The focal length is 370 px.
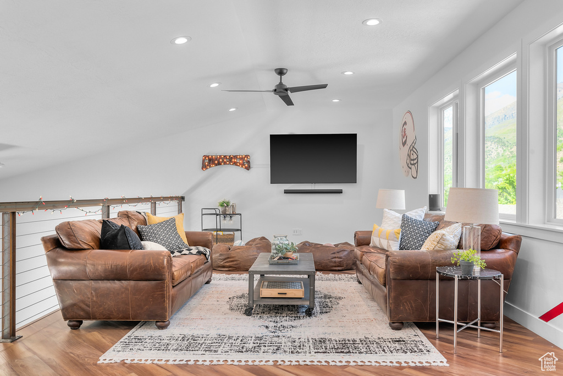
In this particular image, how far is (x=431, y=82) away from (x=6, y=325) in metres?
5.23

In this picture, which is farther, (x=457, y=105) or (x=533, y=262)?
(x=457, y=105)

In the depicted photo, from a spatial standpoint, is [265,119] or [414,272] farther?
[265,119]

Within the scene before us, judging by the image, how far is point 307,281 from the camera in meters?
3.72

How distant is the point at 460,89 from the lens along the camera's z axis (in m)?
4.13

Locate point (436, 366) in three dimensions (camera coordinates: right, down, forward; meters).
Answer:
(0.95, 1.09, 2.29)

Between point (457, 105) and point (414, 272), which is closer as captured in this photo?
point (414, 272)

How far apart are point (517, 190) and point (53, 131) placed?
535cm

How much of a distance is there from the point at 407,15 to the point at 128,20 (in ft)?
7.45

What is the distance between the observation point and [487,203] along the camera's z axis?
2.60m

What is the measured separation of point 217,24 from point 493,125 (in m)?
2.86

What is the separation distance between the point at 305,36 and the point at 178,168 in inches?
174

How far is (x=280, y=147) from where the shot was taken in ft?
23.2

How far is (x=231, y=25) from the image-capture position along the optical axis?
343 centimetres

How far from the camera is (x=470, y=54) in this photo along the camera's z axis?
3.93 meters

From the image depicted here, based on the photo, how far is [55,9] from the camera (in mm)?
2510

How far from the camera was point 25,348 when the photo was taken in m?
2.58

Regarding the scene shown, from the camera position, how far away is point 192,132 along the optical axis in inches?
287

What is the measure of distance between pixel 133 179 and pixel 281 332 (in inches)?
213

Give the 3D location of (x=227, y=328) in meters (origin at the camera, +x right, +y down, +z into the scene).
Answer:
(-0.42, 1.09, 2.91)

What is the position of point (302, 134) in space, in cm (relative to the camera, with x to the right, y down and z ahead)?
(39, -101, 707)

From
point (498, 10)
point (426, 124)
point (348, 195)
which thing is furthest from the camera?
point (348, 195)

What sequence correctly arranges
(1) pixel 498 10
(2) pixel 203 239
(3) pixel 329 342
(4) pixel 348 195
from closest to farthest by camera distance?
(3) pixel 329 342 < (1) pixel 498 10 < (2) pixel 203 239 < (4) pixel 348 195
